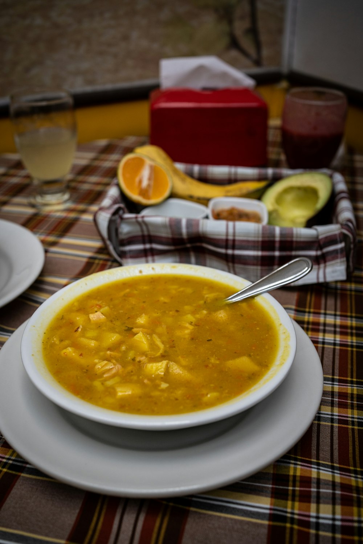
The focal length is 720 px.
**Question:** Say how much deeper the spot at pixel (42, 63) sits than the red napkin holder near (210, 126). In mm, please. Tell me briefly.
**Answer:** The gap is 185 mm.

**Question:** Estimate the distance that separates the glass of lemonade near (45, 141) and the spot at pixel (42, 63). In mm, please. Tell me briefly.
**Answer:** Looks like 290 mm.

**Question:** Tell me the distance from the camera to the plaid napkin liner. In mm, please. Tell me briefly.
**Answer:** The depth is 691 mm.

